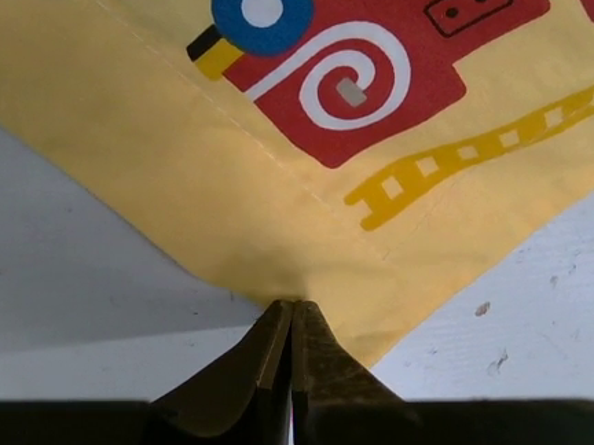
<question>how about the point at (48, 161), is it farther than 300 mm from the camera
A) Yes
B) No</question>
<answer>B) No</answer>
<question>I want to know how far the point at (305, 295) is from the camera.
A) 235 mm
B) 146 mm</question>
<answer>B) 146 mm</answer>
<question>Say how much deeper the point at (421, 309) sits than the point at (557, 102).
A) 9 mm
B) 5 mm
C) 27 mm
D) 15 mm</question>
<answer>C) 27 mm</answer>
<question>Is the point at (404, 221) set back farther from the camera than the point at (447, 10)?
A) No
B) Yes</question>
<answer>B) Yes</answer>
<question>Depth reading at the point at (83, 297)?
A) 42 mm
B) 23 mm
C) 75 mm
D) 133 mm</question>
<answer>D) 133 mm</answer>
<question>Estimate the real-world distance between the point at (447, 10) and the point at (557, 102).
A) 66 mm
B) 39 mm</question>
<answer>B) 39 mm</answer>
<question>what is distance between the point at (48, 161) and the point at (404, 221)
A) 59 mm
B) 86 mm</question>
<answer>B) 86 mm</answer>
